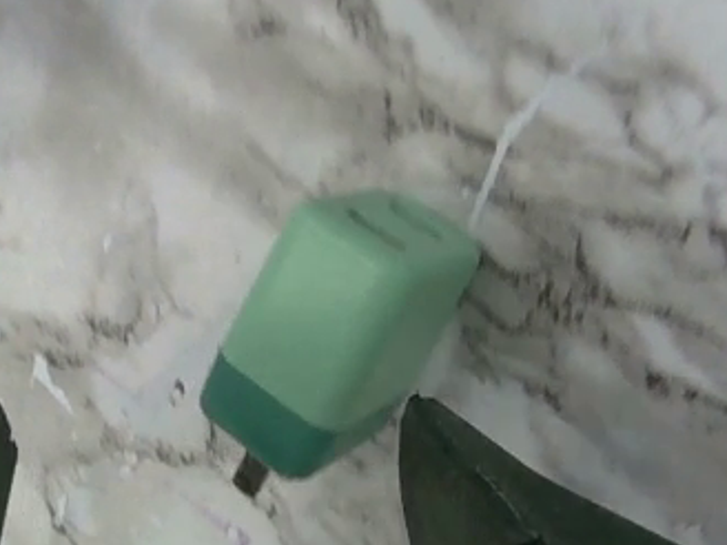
point (373,450) further than 0.15m from cam
(Y/N) Y.
How far apart, point to point, are the small green plug at (335,333) and point (373,450), in metres? 0.055m.
Where along the depth axis is the small green plug at (335,333), counting from the camera, in metres? 0.160m.
For this photo, is point (14,393) or point (249,160) closer to the camera? Point (249,160).
Estimate depth: point (111,125). (Unit: metres) 0.224m.
For this image, determine the depth of point (58,497). (Unit: metres) 0.252m.
From the camera, how far is point (360,67), in metres? 0.196m.
